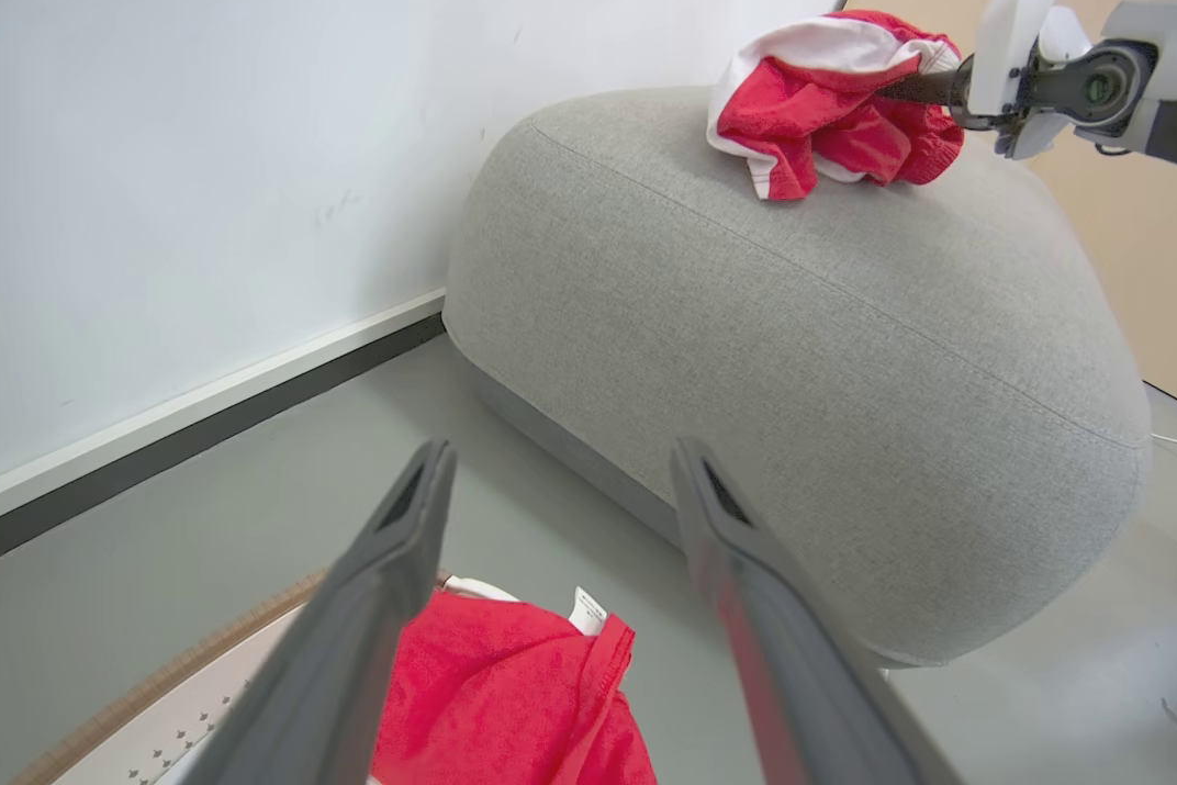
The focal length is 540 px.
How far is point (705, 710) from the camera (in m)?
0.464
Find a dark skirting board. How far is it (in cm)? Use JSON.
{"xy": [178, 447], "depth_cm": 48.8}
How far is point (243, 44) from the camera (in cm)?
35.0
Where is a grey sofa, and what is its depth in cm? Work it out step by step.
Position in the image: (802, 323)
Endpoints: (495, 147), (1130, 517)
Size in the image = √((1130 − 495)² + (517 − 147)²) = 735 px
True size ≈ 53.0 cm
Depth = focal length × true size / size in the image = 540 × 53.0 / 735 = 38.9 cm
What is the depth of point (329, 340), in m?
0.570
